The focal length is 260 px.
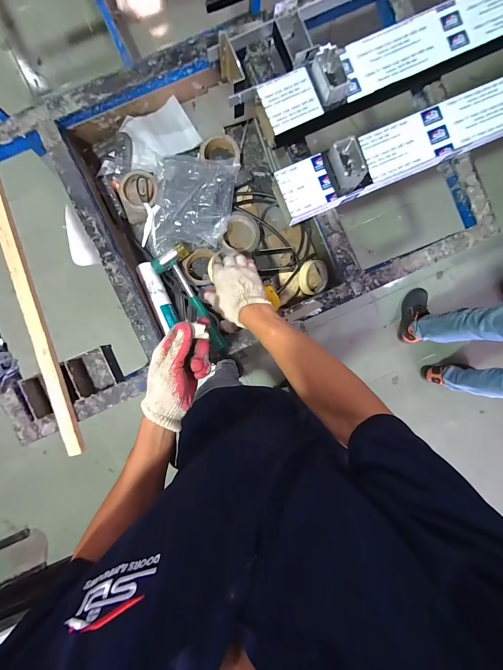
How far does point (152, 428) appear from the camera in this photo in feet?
1.217

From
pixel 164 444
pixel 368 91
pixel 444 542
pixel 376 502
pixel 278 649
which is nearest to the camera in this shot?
pixel 278 649

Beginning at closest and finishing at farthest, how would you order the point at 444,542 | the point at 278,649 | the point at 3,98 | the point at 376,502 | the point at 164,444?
the point at 278,649 < the point at 444,542 < the point at 376,502 < the point at 164,444 < the point at 3,98

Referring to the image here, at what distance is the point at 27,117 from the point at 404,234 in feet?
5.173

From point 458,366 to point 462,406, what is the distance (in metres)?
0.436

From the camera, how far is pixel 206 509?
0.814 feet

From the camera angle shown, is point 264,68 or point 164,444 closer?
point 164,444

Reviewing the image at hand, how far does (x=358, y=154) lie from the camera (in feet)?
1.726

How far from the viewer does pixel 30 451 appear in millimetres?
1418

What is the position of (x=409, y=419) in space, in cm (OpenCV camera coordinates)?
(99.6, 53.1, 165.6)

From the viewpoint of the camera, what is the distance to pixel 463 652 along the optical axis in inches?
5.30

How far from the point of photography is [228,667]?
0.148 meters

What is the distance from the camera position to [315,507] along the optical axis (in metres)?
0.227

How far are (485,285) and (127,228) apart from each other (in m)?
1.812

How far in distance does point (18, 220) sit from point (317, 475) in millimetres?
1369

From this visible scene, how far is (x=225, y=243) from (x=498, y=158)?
1.663 m

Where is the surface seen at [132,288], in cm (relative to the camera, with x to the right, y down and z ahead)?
(-26.8, -10.4, 59.3)

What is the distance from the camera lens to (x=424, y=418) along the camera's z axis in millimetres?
1654

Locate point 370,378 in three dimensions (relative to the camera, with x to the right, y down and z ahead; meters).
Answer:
(0.660, 0.244, 1.460)

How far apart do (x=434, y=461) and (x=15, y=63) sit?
2341 mm

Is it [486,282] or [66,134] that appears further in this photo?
[486,282]

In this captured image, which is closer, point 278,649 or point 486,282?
point 278,649

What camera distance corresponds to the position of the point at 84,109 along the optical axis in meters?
0.578
